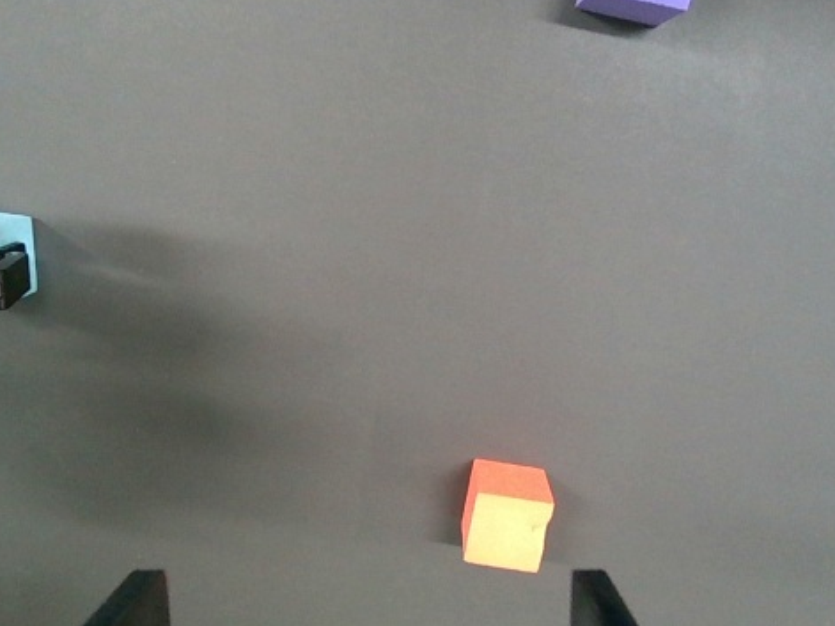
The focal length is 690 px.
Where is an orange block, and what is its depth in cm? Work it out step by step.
Location: (509, 508)
Edge pixels: (499, 566), (516, 466)
Size in the image = sqrt((516 - 499)**2 + (566 - 466)**2) = 101 px
Actual size ~ 8.1 cm
Depth = focal length * actual size / size in the image = 690 * 8.1 / 101 = 55.3 cm
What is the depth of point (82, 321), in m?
0.564
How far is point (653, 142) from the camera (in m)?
0.505
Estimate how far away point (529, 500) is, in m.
0.525
